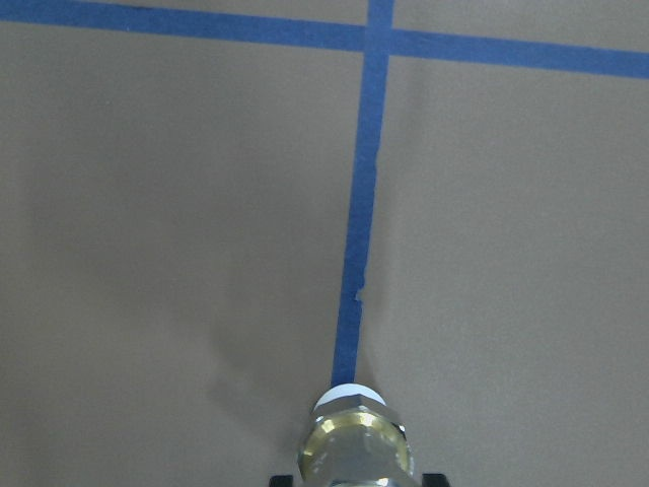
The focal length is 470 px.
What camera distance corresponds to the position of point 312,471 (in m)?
0.167

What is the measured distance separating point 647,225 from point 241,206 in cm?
17.0

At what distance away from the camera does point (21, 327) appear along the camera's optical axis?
8.15 inches

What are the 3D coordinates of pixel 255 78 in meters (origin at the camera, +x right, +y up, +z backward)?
(-0.028, 0.067, -0.190)

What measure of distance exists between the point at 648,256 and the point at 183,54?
0.691 feet

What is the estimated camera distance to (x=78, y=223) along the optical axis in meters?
0.200

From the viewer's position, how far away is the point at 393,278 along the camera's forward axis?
201mm

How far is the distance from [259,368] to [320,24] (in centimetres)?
14.6

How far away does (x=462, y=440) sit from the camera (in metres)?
0.212

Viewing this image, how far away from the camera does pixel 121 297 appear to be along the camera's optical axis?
0.204 meters

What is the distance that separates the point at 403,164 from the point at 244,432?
13.8 cm

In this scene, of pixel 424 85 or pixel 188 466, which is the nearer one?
pixel 424 85

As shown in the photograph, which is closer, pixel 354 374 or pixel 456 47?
pixel 456 47

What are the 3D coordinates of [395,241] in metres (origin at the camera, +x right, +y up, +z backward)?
(0.030, 0.001, -0.199)

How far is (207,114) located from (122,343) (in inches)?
4.18

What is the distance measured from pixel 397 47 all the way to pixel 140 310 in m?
0.154

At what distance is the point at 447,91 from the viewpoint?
0.190 metres

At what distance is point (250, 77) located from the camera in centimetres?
19.0

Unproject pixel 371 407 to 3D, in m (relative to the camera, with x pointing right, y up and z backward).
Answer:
(0.019, -0.067, -0.193)

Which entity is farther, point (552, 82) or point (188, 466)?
point (188, 466)

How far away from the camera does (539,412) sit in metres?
0.210
